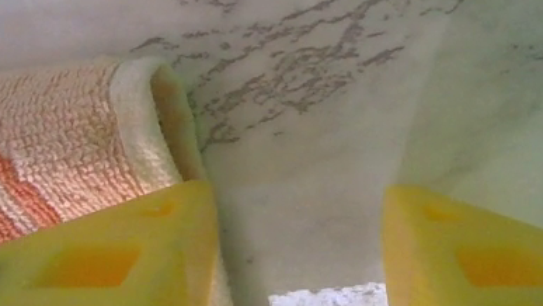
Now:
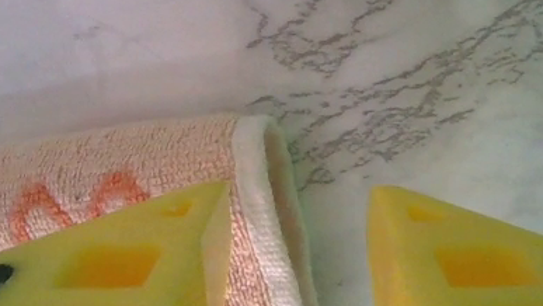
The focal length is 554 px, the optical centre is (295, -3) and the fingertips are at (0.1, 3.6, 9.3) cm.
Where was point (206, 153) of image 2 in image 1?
[79, 108]
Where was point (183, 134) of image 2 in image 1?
[51, 84]
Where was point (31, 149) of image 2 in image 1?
out of view
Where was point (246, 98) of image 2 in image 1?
[131, 40]
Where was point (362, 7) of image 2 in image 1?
out of view
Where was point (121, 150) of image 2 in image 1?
out of view
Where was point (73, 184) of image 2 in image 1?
out of view
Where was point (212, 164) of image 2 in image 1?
[87, 121]
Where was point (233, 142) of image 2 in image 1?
[111, 92]
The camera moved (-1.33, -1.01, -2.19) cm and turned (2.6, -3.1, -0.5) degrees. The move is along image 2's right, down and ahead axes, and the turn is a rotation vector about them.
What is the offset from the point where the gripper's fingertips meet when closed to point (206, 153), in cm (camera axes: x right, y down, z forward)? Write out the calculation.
In image 1: (79, 108)
Lens distortion: small
Without the rotation = (79, 108) rotated by (-2.6, 3.1, 0.5) degrees = (110, 130)
Disparity in x = 110 - 206 = -96 px
Pixels from centre = 110 - 295 = -185 px
Depth = (focal length * move right - pixels from centre * move ahead) / disparity = (554 * (-1.33) - (-185) * (-2.19)) / (-96) = (-736.82 - 405.15) / (-96) = -1141.97 / (-96) = 11.9 cm
Right of the camera = (x - centre x) * depth / focal length = (206 - 295) * 11.9 / 554 = -1.9 cm
Down from the camera = (y - centre y) * depth / focal length = (153 - (-3)) * 11.9 / 554 = 3.4 cm
From the fingertips = (right, down, depth) - fingertips = (-1.9, 3.4, 11.9) - (0.1, 3.6, 9.3) = (-2.0, -0.2, 2.6) cm
Between the fingers? no
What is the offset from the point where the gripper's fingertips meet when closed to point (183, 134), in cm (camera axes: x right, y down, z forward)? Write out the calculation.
In image 1: (51, 84)
Lens distortion: small
Without the rotation = (51, 84) rotated by (-2.6, 3.1, 0.5) degrees = (83, 106)
Disparity in x = 83 - 183 = -100 px
Pixels from centre = 83 - 295 = -212 px
Depth = (focal length * move right - pixels from centre * move ahead) / disparity = (554 * (-1.33) - (-212) * (-2.19)) / (-100) = (-736.82 - 464.28) / (-100) = -1201.1 / (-100) = 12.0 cm
Right of the camera = (x - centre x) * depth / focal length = (183 - 295) * 12.0 / 554 = -2.4 cm
Down from the camera = (y - centre y) * depth / focal length = (134 - (-3)) * 12.0 / 554 = 3.0 cm
From the fingertips = (right, down, depth) - fingertips = (-2.4, 3.0, 12.0) - (0.1, 3.6, 9.3) = (-2.5, -0.6, 2.7) cm
Between the fingers? no
